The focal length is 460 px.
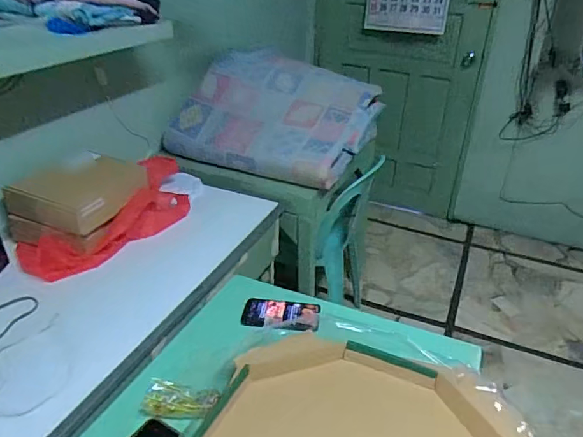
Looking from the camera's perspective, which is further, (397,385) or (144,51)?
(144,51)

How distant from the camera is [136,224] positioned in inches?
50.08

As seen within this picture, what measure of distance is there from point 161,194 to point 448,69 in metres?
1.780

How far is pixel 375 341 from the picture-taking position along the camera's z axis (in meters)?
0.820

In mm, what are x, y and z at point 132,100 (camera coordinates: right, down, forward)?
(-502, -376, 1500)

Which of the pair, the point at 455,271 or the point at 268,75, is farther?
the point at 455,271

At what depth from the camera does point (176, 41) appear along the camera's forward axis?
1.589 metres

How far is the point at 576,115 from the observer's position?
221.4 cm

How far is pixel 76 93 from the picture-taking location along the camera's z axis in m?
1.347

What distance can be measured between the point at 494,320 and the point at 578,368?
0.375m

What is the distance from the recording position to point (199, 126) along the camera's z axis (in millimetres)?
1605

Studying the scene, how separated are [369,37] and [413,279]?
1.318m

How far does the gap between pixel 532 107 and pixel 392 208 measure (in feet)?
3.130

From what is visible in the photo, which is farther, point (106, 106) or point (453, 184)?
point (453, 184)

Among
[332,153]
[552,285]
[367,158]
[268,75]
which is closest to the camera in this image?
[332,153]

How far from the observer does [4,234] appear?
1.126 metres

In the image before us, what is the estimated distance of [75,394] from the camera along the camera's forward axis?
943mm

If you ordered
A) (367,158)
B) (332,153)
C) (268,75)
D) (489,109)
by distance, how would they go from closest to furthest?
(332,153) < (268,75) < (367,158) < (489,109)

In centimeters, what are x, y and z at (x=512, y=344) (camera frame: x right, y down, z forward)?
(92.1, 52.7, 184.2)

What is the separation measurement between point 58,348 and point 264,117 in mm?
949

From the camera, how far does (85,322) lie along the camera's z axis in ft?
3.213

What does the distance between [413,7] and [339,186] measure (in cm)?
125.0

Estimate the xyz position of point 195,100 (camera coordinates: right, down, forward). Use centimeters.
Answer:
(-33.9, -42.1, 166.2)
